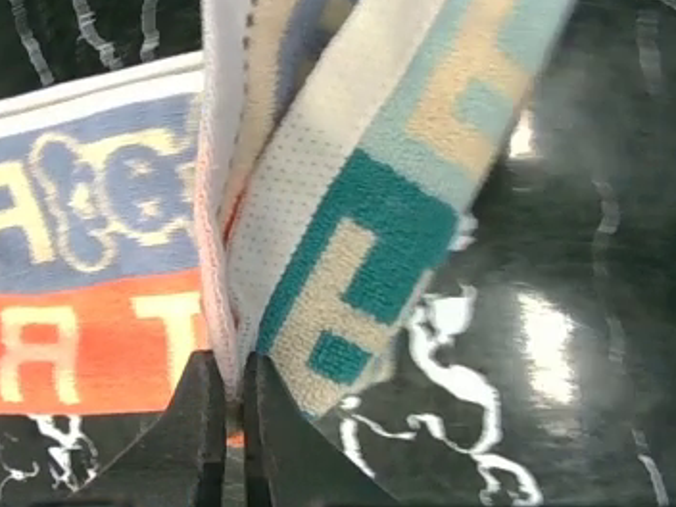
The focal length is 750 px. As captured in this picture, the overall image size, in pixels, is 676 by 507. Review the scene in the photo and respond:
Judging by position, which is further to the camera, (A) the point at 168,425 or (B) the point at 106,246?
(B) the point at 106,246

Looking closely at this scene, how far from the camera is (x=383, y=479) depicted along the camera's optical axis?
0.957 ft

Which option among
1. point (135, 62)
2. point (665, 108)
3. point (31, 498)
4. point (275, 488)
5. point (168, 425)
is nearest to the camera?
point (275, 488)

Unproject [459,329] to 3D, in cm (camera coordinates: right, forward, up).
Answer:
(4.2, 26.9, -2.7)

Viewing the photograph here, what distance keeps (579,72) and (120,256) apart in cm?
16.7

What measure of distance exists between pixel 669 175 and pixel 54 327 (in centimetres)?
22.2

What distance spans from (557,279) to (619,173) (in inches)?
1.52

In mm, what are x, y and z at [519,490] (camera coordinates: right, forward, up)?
(66, 284, -87)

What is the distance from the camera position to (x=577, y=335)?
0.863 ft

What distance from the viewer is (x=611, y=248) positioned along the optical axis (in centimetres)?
25.3

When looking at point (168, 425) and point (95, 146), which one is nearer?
point (168, 425)

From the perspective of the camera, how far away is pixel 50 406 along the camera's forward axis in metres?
0.29

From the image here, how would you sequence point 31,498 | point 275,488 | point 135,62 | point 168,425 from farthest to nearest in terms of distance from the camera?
1. point 31,498
2. point 135,62
3. point 168,425
4. point 275,488

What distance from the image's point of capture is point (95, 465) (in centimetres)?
31.5

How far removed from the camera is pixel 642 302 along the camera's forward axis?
0.26 metres

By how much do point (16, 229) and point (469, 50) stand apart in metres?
0.18

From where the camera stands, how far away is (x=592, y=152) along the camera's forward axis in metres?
0.24

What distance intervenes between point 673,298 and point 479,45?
0.380ft

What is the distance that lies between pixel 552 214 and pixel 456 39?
0.09m

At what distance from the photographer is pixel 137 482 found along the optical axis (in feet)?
0.27

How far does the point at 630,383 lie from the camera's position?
26.5 centimetres

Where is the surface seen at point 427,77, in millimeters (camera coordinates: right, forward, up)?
(21, 186, 42)

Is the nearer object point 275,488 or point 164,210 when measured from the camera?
point 275,488
